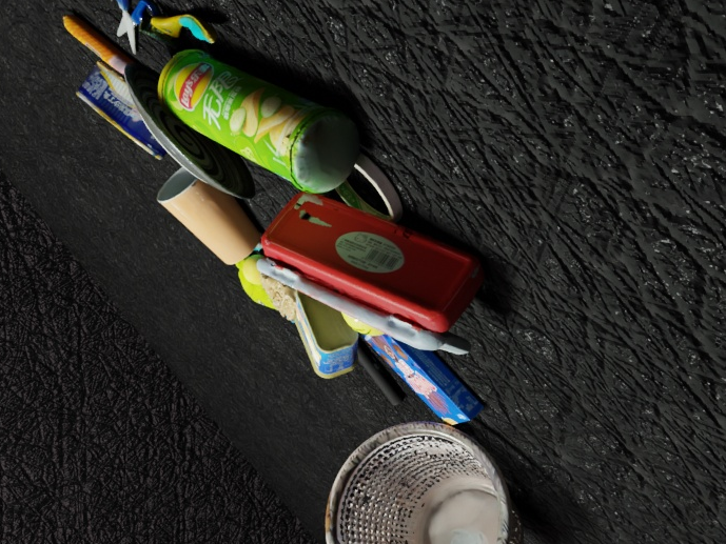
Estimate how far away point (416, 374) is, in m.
1.070
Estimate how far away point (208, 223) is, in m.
1.160
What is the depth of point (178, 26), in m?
0.867
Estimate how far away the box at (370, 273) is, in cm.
85.4
